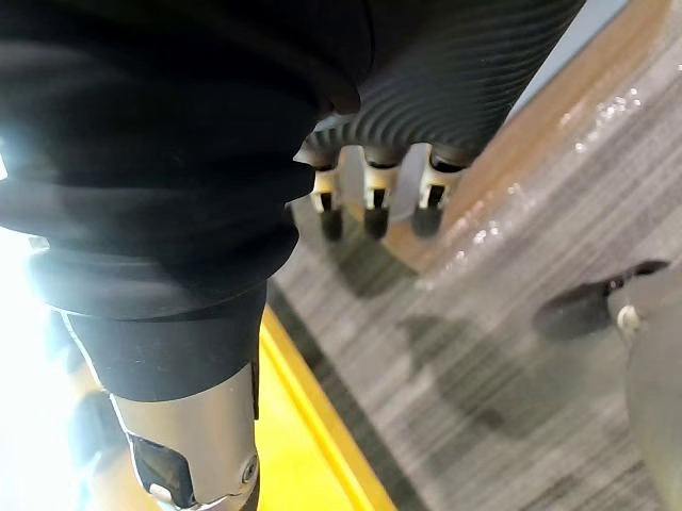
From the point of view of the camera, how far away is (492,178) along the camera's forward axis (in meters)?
0.50

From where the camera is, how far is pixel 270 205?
0.06 metres

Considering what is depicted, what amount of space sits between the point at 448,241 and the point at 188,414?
1.773 ft

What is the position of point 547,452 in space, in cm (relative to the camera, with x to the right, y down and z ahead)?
(30.0, 25.6, 46.8)

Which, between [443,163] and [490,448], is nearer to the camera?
[443,163]

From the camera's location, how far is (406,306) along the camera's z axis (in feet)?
1.90

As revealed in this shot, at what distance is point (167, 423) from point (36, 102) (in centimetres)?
5.9

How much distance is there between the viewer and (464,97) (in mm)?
88

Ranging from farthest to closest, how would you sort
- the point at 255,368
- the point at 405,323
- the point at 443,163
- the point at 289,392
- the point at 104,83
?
the point at 405,323 > the point at 289,392 > the point at 443,163 > the point at 255,368 > the point at 104,83

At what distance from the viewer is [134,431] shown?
7.1cm

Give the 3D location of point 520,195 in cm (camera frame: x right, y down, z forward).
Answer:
(29.7, -12.7, 52.7)

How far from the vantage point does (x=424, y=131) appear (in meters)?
0.10

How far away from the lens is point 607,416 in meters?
0.45

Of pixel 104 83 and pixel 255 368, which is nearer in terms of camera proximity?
pixel 104 83

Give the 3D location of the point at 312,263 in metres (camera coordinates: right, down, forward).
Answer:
(-0.049, -0.020, 0.675)

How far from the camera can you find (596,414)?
0.45 m

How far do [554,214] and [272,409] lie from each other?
50.8 cm

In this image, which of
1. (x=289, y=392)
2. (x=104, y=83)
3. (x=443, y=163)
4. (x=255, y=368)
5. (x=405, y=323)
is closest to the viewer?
(x=104, y=83)

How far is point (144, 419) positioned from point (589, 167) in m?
0.63

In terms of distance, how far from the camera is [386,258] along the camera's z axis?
0.61 m

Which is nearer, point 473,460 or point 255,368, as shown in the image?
point 255,368

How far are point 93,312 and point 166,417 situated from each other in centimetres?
2.6
